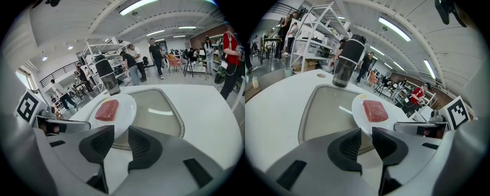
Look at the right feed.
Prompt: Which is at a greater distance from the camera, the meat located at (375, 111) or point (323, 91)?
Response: point (323, 91)

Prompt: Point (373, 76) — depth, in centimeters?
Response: approximately 345.4 cm

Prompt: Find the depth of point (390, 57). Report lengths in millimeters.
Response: approximately 3923 mm

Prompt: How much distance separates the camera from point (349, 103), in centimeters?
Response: approximately 21.9 cm

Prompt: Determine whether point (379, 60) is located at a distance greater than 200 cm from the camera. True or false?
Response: true

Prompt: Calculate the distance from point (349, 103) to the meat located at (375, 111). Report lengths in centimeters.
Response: approximately 11.8 cm

